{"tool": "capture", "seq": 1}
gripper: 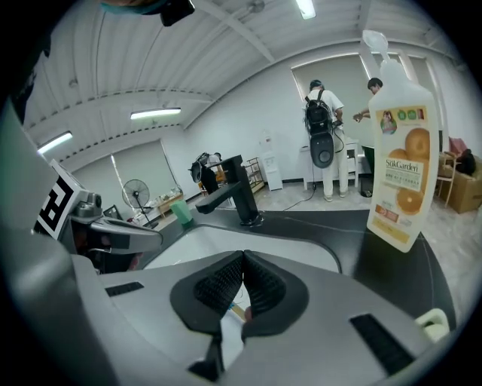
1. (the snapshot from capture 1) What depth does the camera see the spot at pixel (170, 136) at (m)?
3.42 m
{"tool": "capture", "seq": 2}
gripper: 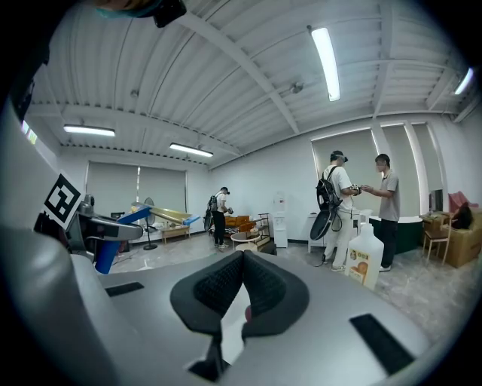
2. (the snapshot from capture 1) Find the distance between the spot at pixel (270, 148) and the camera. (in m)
2.32 m
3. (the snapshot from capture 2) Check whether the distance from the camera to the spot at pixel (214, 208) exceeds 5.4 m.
No
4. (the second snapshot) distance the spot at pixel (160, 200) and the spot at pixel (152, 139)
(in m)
2.06 m
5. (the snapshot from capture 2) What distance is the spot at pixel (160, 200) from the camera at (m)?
3.43 m
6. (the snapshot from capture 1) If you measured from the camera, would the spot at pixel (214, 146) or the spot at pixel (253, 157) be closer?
The spot at pixel (253, 157)
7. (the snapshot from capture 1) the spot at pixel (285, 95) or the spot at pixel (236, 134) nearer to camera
The spot at pixel (285, 95)
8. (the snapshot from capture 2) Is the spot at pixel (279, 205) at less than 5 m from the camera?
Yes
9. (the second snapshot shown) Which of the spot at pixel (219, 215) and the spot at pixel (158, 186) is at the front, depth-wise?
The spot at pixel (219, 215)
